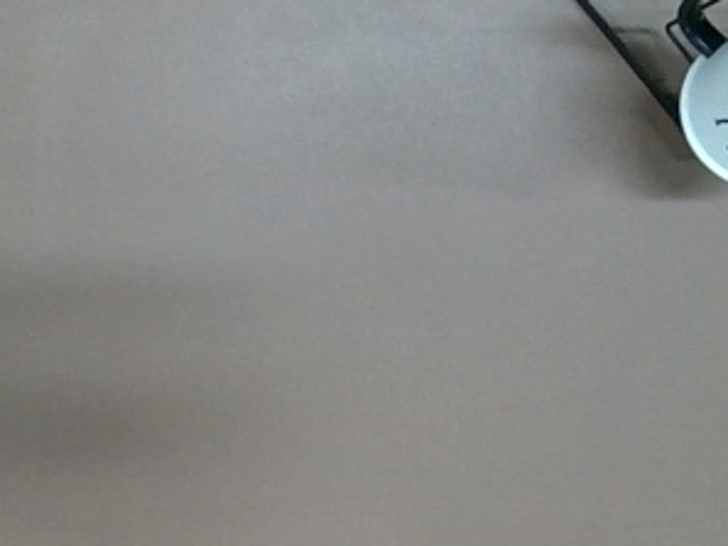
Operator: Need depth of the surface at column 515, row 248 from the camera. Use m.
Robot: I'd say 0.660m.
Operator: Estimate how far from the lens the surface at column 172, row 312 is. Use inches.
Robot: The surface at column 172, row 312 sits about 25.0in away.
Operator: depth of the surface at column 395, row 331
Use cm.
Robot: Close to 65.7cm.
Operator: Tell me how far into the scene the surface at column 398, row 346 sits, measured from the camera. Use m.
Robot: Maybe 0.658m.
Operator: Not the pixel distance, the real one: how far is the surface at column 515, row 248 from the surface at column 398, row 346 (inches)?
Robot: Close to 4.0in.
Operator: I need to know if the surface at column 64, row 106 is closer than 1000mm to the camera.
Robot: Yes
